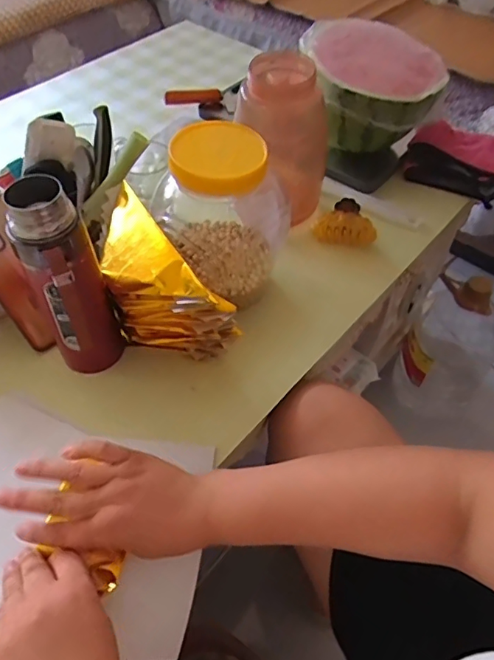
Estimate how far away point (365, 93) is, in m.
0.671
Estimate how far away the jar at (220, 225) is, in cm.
56.1
